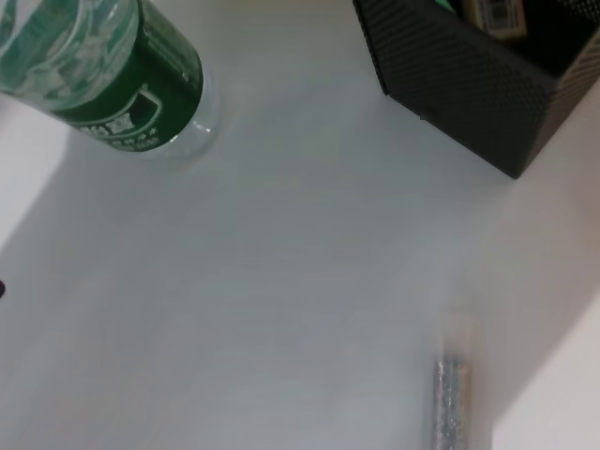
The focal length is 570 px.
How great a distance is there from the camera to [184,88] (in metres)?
0.235

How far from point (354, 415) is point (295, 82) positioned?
0.153 meters

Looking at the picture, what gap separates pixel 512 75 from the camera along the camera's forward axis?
0.150m

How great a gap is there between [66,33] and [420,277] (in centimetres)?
16.0

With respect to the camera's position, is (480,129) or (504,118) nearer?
(504,118)

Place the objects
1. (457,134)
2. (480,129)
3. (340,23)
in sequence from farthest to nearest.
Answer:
1. (340,23)
2. (457,134)
3. (480,129)

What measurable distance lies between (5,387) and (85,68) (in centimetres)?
17.6

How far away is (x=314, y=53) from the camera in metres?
0.270

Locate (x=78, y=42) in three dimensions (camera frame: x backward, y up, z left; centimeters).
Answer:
(-18.1, 5.8, 7.2)

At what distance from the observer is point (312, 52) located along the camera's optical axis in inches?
10.65

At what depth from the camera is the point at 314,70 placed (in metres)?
0.269

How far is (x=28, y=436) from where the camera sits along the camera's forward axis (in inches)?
10.72

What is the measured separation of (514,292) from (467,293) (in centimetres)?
1.8

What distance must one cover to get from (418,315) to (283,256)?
0.212 ft

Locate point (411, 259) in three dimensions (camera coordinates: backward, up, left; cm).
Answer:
(-24.2, -1.4, -4.5)

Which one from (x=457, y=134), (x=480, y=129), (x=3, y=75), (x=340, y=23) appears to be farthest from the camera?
(x=340, y=23)

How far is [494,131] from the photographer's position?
0.659 ft

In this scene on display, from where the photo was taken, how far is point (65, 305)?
27.9 cm

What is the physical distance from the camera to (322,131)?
262 millimetres

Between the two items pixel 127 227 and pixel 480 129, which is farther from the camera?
pixel 127 227

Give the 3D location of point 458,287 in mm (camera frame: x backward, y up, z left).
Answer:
(-235, -25, -63)

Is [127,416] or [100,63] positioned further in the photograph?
[127,416]

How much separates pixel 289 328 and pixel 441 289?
0.068 m
